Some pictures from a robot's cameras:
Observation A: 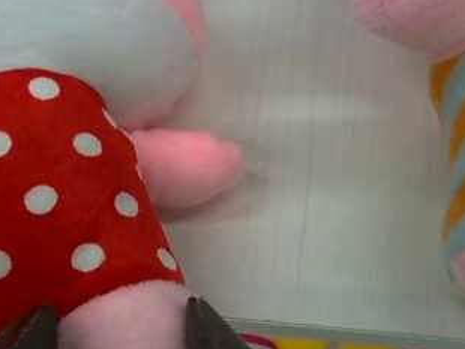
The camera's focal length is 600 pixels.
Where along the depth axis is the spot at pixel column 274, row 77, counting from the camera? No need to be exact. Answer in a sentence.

The distance from the camera to the spot at pixel column 274, row 77 comes out to 23 centimetres.

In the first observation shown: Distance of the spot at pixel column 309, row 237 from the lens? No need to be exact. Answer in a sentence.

Looking through the camera, the spot at pixel column 309, row 237 is about 19 centimetres away.

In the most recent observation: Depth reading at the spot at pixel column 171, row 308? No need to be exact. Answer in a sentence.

The spot at pixel column 171, row 308 is at a depth of 14 centimetres.

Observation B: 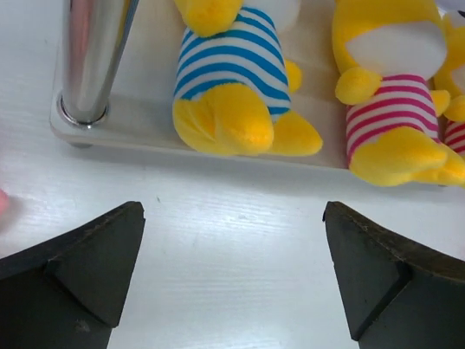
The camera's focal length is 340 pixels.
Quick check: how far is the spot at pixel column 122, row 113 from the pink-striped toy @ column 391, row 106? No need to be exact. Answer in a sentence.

Measured in 3D, the distance from the spot at pixel column 122, row 113 to the pink-striped toy @ column 391, row 106 is 20 centimetres.

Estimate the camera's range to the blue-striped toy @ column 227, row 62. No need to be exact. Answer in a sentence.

The estimated depth of the blue-striped toy @ column 227, row 62 from the camera is 18 centimetres.

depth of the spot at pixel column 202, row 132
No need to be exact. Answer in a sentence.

Measured from the camera, the spot at pixel column 202, row 132 is 19 centimetres away.

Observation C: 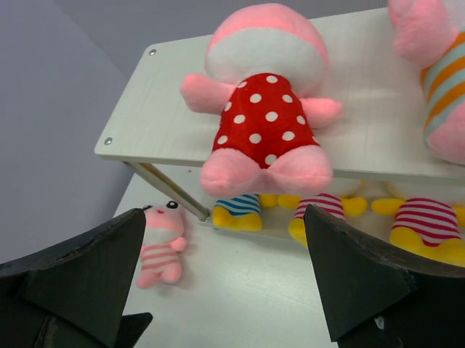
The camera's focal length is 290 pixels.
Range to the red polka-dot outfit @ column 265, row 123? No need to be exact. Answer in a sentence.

The distance between the lens and the red polka-dot outfit @ column 265, row 123 is 20 centimetres.

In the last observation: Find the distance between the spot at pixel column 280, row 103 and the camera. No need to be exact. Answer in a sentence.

From where the picture was taken, the spot at pixel column 280, row 103 is about 21 centimetres away.

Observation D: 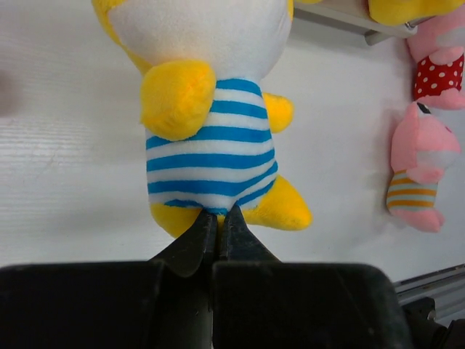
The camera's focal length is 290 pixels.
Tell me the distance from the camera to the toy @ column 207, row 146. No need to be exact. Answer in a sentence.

The toy @ column 207, row 146 sits 13 centimetres from the camera.

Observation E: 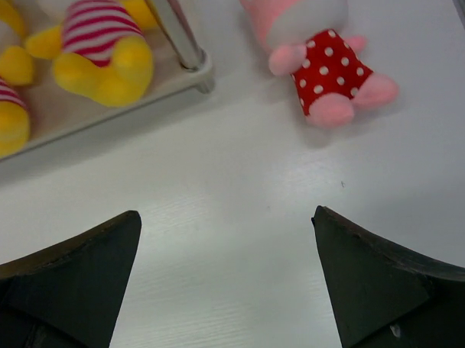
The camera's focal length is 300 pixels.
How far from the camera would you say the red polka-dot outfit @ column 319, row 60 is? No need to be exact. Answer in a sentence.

Looking through the camera, the red polka-dot outfit @ column 319, row 60 is about 30 centimetres away.

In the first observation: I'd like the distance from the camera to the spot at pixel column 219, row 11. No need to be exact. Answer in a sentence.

From where the picture was taken, the spot at pixel column 219, row 11 is about 25 centimetres away.

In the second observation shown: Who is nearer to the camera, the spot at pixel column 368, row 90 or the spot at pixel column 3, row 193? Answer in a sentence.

In the depth comparison of the spot at pixel column 368, row 90 and the spot at pixel column 3, row 193, the closer one is the spot at pixel column 3, row 193.

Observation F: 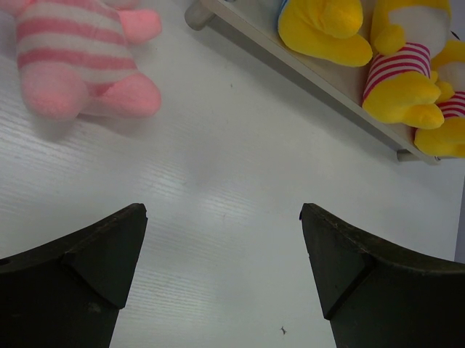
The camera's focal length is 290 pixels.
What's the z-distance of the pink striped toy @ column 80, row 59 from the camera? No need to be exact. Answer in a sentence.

Seen from the camera, the pink striped toy @ column 80, row 59 lies at a depth of 19 centimetres.

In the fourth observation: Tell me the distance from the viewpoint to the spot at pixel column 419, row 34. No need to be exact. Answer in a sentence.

The estimated depth of the spot at pixel column 419, row 34 from the camera is 47 centimetres.

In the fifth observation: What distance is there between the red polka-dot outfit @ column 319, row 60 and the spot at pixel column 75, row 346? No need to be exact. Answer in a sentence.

The direct distance between the red polka-dot outfit @ column 319, row 60 and the spot at pixel column 75, row 346 works out to 30 centimetres.

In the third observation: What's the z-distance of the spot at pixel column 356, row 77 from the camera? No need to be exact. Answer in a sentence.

From where the picture was taken, the spot at pixel column 356, row 77 is about 27 centimetres away.

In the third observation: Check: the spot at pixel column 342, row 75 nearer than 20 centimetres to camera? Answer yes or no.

No.

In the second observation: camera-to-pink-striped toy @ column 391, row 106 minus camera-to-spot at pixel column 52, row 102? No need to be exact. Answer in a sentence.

The pink-striped toy @ column 391, row 106 is farther from the camera than the spot at pixel column 52, row 102 by 4 centimetres.

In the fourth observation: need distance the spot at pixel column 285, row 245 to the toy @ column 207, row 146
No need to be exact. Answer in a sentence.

A string stretched from the spot at pixel column 285, row 245 to the toy @ column 207, row 146 would measure 29 centimetres.

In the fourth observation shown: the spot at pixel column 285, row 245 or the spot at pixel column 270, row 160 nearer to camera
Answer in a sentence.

The nearer to the camera, of the spot at pixel column 285, row 245 and the spot at pixel column 270, row 160, is the spot at pixel column 270, row 160.

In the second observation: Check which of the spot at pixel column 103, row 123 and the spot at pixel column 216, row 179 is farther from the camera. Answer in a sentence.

Comparing how far the spot at pixel column 103, row 123 and the spot at pixel column 216, row 179 are from the camera, the farther is the spot at pixel column 216, row 179.

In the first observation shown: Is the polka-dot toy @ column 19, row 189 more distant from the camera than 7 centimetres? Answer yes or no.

Yes.

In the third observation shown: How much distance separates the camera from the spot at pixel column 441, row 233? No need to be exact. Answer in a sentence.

Seen from the camera, the spot at pixel column 441, row 233 lies at a depth of 37 centimetres.

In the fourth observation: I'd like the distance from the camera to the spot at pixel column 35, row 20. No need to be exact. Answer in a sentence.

The camera is separated from the spot at pixel column 35, row 20 by 25 centimetres.

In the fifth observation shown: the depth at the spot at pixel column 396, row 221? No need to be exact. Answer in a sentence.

The spot at pixel column 396, row 221 sits 34 centimetres from the camera.

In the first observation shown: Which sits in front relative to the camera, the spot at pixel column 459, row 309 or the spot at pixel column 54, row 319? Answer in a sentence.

Between the spot at pixel column 459, row 309 and the spot at pixel column 54, row 319, the one more in the foreground is the spot at pixel column 54, row 319.

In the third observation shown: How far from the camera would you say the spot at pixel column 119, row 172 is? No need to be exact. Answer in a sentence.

Along the camera's viewing axis, the spot at pixel column 119, row 172 is 83 centimetres out.

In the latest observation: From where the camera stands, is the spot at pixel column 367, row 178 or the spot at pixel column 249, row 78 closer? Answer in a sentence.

In the depth comparison of the spot at pixel column 367, row 178 and the spot at pixel column 249, row 78, the closer one is the spot at pixel column 249, row 78.

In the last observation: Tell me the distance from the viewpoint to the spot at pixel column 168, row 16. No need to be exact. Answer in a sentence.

The distance from the camera to the spot at pixel column 168, row 16 comes out to 29 centimetres.

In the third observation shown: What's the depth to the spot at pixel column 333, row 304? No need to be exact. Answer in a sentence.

The spot at pixel column 333, row 304 lies at roughly 11 centimetres from the camera.

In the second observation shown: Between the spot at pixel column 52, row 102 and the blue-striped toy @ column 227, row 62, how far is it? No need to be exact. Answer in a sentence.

The distance from the blue-striped toy @ column 227, row 62 to the spot at pixel column 52, row 102 is 11 centimetres.

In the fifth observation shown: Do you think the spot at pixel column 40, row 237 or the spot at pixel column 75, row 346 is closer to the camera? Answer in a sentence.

In the comparison between the spot at pixel column 40, row 237 and the spot at pixel column 75, row 346, the closer to the camera is the spot at pixel column 75, row 346.

